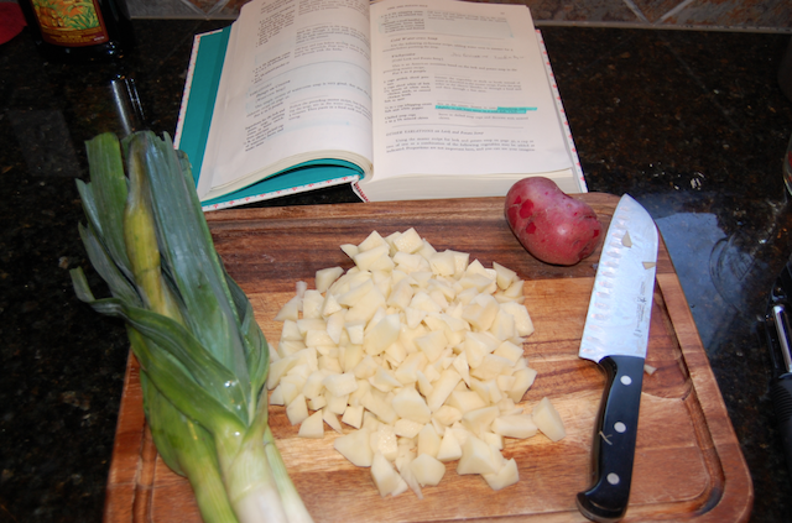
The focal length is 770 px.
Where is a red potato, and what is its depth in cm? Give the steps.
Pixel: (551, 221)
Edge pixels: (509, 189), (593, 251)
Size in pixels = √((593 - 509)² + (251 - 189)²) = 104 px
True size ≈ 8.5 cm
Distance from the camera = focal length × true size / size in pixels = 770 × 8.5 / 104 = 62.9 cm
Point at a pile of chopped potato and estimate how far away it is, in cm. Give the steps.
Pixel: (411, 362)
Edge pixels: (287, 303), (562, 437)
Size in pixels = √((562 - 287)² + (437 - 303)²) = 306 px
True size ≈ 23.0 cm
Distance from the camera = focal length × true size / size in pixels = 770 × 23.0 / 306 = 57.9 cm
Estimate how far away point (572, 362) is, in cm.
60.6
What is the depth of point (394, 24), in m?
0.839
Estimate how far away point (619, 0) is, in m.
0.926
